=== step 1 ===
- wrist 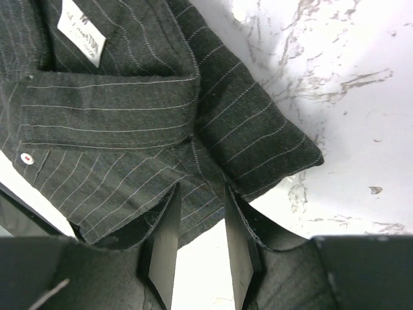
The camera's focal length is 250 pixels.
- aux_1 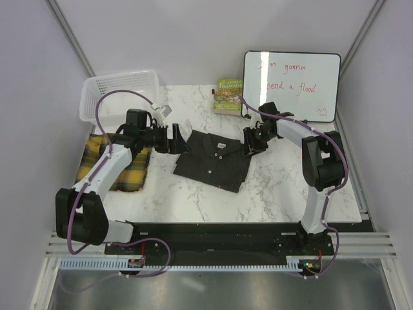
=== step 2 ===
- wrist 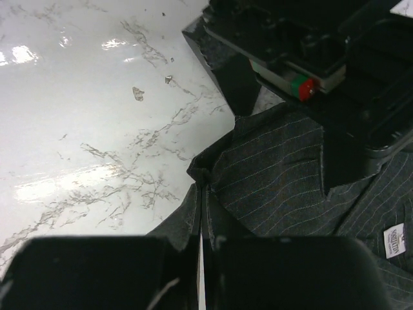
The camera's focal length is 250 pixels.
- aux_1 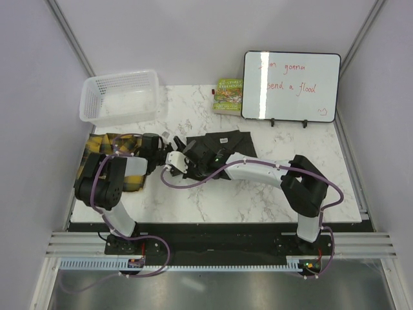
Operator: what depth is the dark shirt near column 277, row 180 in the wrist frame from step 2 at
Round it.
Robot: The estimated depth of the dark shirt near column 277, row 180 in the wrist frame from step 2 from the camera is 20 cm.
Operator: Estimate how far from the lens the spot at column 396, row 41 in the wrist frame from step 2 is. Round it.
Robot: The range from the camera to the spot at column 396, row 41 in the wrist frame from step 2 is 9 cm.
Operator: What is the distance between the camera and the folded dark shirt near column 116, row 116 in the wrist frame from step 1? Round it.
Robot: The depth at the folded dark shirt near column 116, row 116 in the wrist frame from step 1 is 12 cm.
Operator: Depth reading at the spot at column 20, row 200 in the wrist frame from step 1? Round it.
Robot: The spot at column 20, row 200 in the wrist frame from step 1 appears at a camera distance of 39 cm.
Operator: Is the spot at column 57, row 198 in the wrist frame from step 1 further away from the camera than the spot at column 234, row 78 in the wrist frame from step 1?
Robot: Yes
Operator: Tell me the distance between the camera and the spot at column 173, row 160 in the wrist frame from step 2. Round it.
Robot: From the lens, the spot at column 173, row 160 in the wrist frame from step 2 is about 21 cm away.
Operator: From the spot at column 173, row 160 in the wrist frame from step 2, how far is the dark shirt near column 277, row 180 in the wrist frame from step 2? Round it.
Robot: Measured in 3D, the distance from the spot at column 173, row 160 in the wrist frame from step 2 to the dark shirt near column 277, row 180 in the wrist frame from step 2 is 9 cm.
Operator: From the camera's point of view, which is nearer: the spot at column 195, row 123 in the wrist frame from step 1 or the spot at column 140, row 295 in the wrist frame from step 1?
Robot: In the comparison between the spot at column 195, row 123 in the wrist frame from step 1 and the spot at column 140, row 295 in the wrist frame from step 1, the closer to the camera is the spot at column 140, row 295 in the wrist frame from step 1.
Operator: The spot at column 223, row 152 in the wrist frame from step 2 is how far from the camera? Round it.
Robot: The camera sees the spot at column 223, row 152 in the wrist frame from step 2 at a depth of 19 cm.
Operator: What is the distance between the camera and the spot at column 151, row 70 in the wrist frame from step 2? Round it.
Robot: The spot at column 151, row 70 in the wrist frame from step 2 has a depth from the camera of 19 cm.
